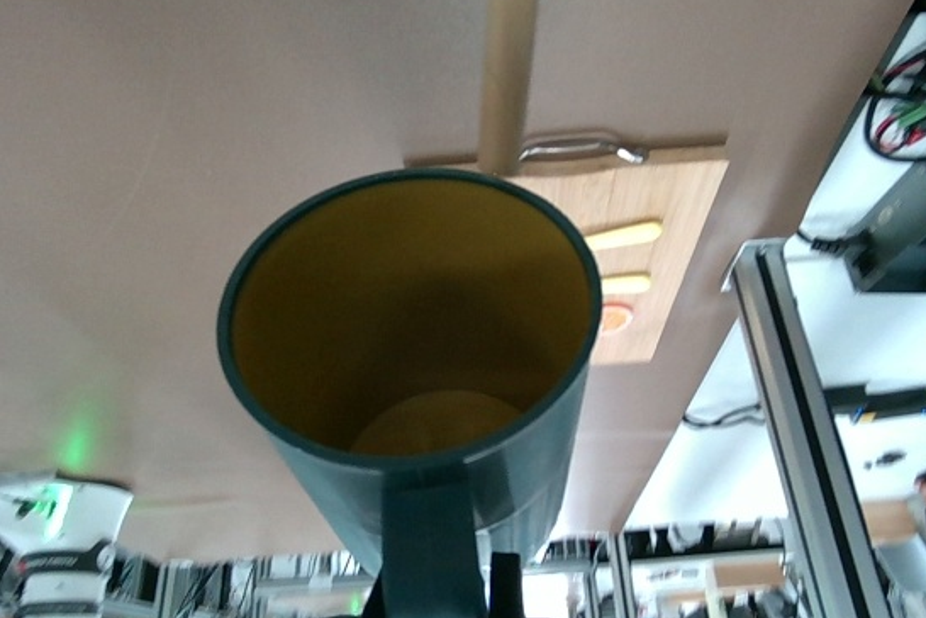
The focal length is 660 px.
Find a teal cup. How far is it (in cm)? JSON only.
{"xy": [409, 320], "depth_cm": 17.9}
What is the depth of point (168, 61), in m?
0.398
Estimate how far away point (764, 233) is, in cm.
59.0
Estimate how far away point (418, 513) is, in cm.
11.6
